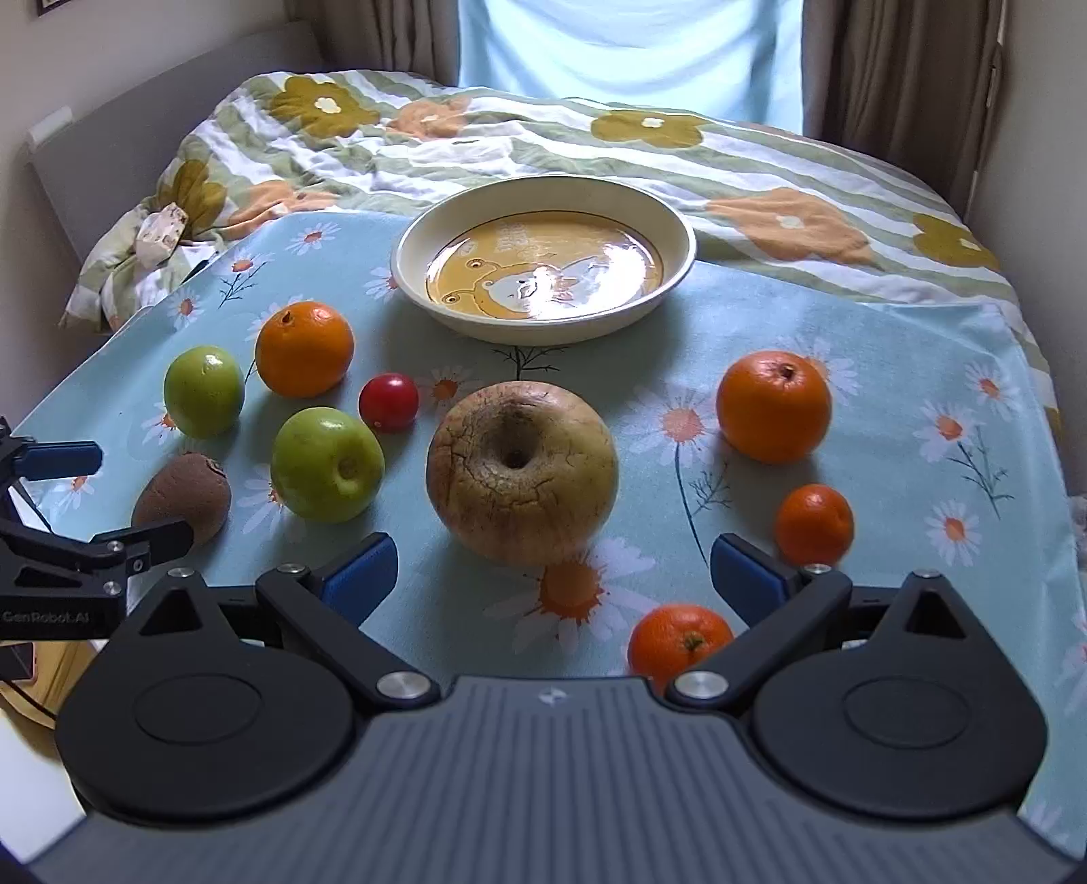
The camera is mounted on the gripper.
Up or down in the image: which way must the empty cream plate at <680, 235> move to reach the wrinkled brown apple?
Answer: down
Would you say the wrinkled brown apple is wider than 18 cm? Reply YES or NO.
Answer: NO
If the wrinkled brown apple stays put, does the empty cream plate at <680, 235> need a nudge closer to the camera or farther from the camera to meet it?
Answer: closer
